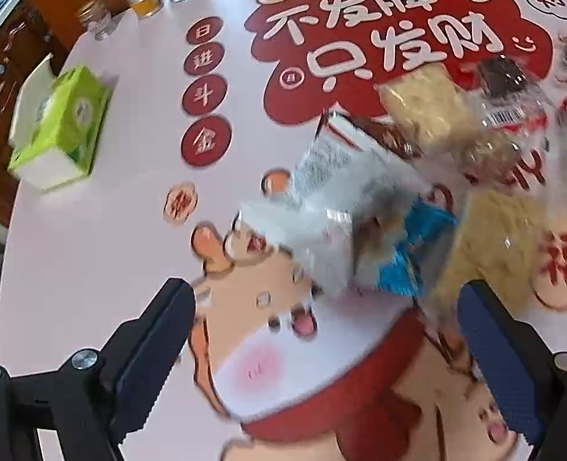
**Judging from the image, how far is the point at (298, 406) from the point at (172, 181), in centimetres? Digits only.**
21.8

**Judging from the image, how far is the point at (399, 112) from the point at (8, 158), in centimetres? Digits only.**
137.3

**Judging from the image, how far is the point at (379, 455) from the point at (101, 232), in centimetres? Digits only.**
29.9

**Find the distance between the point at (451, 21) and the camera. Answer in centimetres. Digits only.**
31.8

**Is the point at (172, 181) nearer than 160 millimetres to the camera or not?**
No.

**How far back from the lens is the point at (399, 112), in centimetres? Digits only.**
26.4

